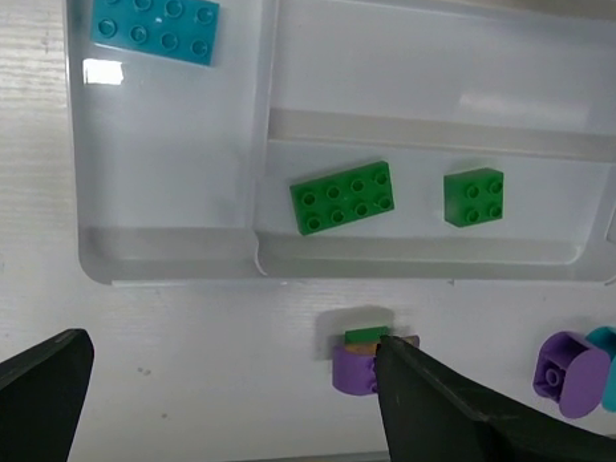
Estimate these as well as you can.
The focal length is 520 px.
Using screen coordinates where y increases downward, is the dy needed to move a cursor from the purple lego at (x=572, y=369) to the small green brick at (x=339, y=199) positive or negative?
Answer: Negative
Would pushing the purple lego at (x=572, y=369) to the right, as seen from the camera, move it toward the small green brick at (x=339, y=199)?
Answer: No
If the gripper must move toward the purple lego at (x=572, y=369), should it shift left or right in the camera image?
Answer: Right
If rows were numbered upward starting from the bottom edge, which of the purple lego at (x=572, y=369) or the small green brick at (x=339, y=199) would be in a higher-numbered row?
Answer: The small green brick
